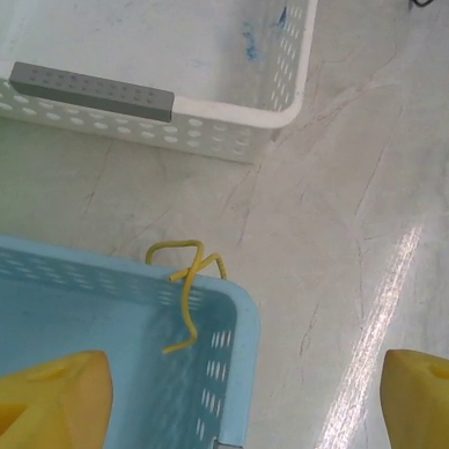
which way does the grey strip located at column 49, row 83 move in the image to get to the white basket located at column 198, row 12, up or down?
up

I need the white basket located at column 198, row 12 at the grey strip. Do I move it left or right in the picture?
left

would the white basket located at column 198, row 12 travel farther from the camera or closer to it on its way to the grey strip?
closer

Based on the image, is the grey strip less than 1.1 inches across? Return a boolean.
true

